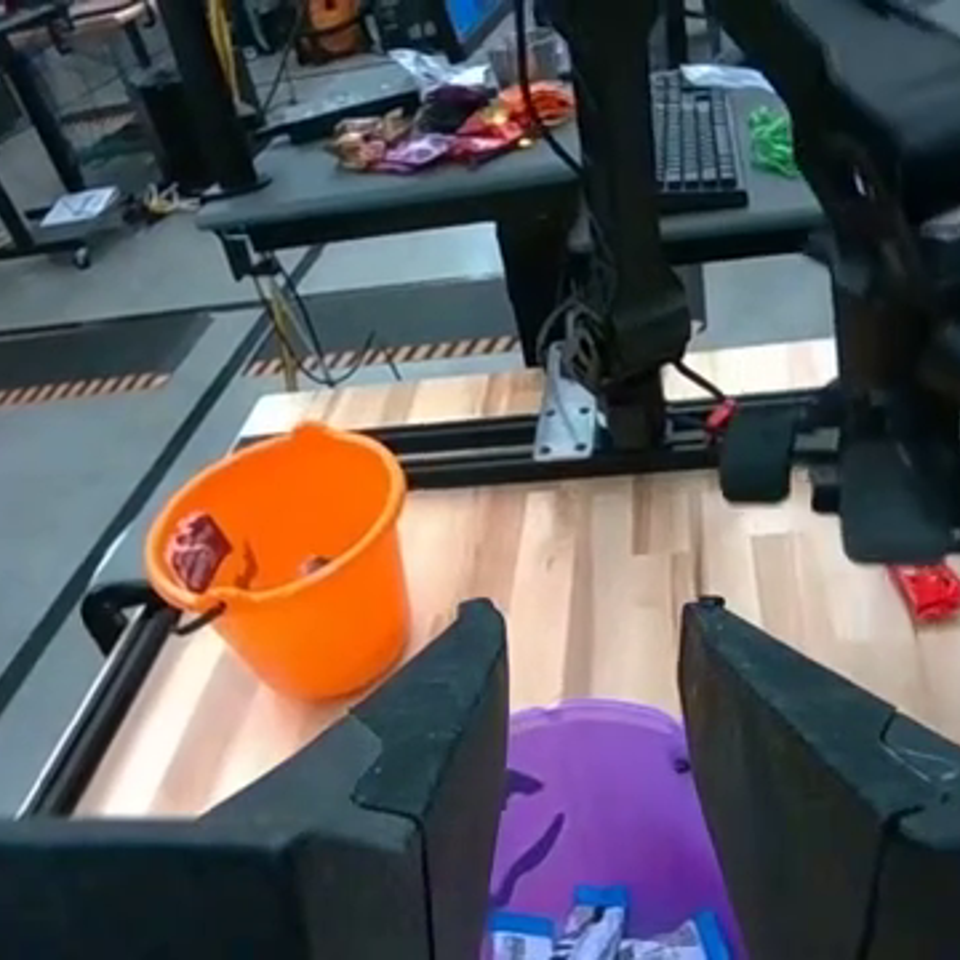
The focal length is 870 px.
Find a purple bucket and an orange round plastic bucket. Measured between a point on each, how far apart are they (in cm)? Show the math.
Purple bucket: at (601, 825), depth ≈ 42.9 cm
Orange round plastic bucket: at (276, 550), depth ≈ 63.9 cm
Difference across the image ≈ 25.1 cm
Depth difference = 63.9 - 42.9 = 21.0 cm
Total distance = √(difference across the image² + depth difference²) = √(25.1² + 21.0²) = 32.7 cm
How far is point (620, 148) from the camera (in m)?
0.56
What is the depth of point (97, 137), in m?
4.87
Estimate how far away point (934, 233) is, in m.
0.34
